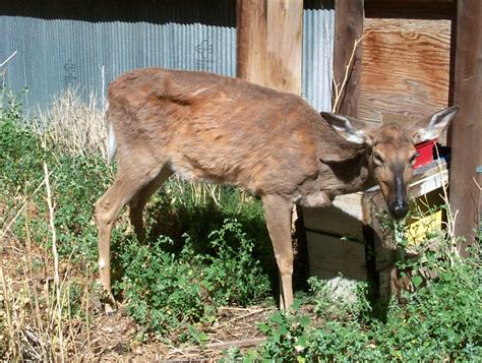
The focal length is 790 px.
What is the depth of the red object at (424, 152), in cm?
657.4
